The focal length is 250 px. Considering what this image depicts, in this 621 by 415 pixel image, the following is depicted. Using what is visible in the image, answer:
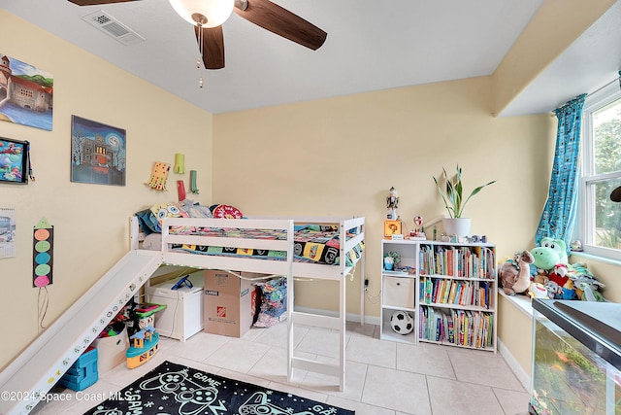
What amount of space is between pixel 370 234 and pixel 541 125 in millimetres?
1844

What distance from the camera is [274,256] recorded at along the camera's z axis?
1904 millimetres

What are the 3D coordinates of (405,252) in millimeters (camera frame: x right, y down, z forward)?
(991, 467, 2652)

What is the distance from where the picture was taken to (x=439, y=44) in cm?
197

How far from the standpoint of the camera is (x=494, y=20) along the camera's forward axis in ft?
5.62

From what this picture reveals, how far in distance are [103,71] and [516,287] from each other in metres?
3.95

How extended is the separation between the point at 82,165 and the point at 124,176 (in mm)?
333

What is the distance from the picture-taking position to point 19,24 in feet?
5.63

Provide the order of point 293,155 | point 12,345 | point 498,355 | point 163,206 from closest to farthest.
point 12,345 → point 498,355 → point 163,206 → point 293,155

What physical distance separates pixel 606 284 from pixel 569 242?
440mm

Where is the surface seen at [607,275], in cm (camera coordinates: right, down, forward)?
(197, 45, 168)

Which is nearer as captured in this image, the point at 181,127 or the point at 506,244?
the point at 506,244

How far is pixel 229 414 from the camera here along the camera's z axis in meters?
1.54

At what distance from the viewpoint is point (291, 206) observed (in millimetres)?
3062

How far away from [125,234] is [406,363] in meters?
2.74

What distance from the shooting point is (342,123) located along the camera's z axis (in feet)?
9.39

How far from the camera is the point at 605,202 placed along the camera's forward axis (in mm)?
1863

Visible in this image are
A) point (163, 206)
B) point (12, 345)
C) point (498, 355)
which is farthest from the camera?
point (163, 206)

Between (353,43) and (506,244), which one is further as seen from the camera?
(506,244)

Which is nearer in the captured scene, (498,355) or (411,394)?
(411,394)

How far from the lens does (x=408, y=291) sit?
7.83 feet

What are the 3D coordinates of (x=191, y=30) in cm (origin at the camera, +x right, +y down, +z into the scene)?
(-85, -127, 182)

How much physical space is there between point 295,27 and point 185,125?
2.29 meters
